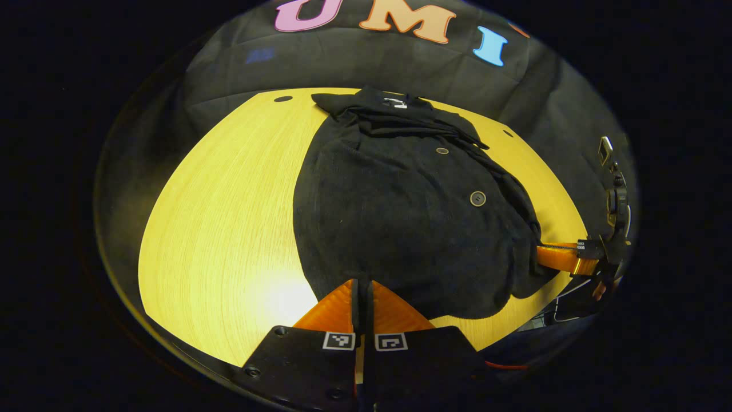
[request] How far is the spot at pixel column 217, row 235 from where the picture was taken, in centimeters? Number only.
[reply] 13.6
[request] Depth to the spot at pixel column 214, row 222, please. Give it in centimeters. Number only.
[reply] 14.3
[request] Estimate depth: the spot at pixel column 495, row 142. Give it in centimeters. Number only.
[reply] 37.3
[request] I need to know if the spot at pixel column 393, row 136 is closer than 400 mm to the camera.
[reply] yes
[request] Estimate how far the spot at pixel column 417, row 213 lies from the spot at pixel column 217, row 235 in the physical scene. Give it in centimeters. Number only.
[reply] 20.5
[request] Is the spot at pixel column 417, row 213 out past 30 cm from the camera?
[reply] no
